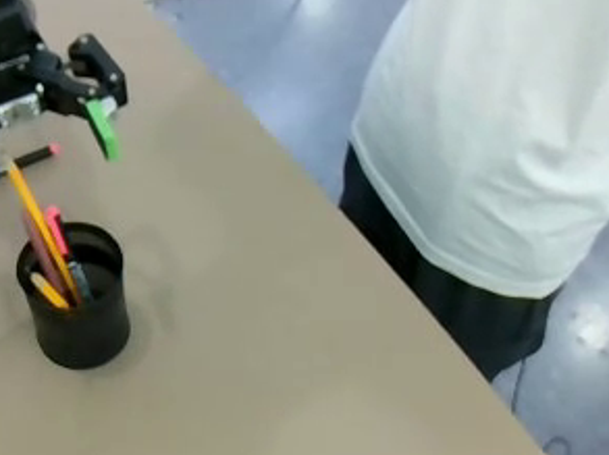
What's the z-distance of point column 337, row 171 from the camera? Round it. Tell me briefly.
Point column 337, row 171 sits 2.10 m from the camera.

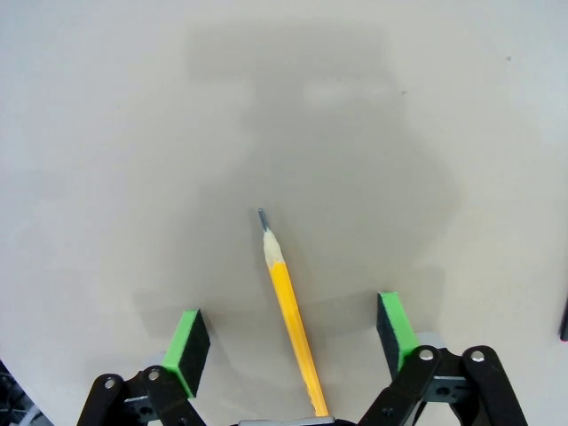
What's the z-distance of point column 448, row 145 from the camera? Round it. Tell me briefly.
Point column 448, row 145 sits 0.12 m from the camera.

